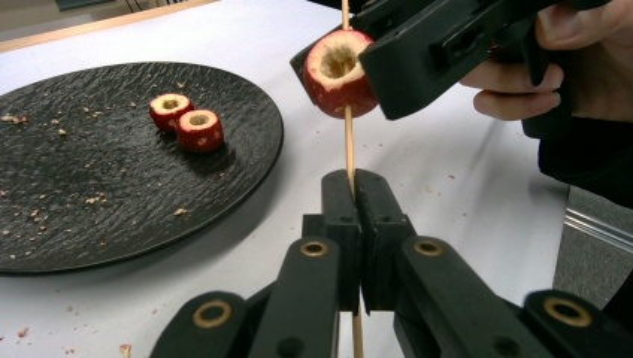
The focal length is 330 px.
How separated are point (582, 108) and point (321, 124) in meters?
0.173

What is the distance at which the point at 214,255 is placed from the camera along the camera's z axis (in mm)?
174

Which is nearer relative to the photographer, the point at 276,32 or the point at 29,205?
the point at 29,205

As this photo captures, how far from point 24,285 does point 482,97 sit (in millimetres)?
259

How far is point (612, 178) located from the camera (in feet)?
0.663

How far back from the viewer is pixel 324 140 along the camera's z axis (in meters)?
0.255

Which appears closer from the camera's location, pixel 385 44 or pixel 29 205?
pixel 385 44

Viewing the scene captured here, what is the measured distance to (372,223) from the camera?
79 millimetres

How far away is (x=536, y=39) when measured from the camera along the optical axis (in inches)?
5.21

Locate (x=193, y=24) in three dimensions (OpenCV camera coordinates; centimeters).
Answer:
(-16.2, -20.3, 42.2)

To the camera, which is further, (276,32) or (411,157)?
(276,32)

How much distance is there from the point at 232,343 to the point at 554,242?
213mm

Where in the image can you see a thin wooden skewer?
(350,146)

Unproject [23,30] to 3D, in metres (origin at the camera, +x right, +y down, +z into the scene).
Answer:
(-1.059, -0.537, 1.163)

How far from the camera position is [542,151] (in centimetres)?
22.7

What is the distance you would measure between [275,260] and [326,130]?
12.7 centimetres

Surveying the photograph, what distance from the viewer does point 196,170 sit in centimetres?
20.6

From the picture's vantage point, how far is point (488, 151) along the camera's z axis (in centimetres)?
25.7
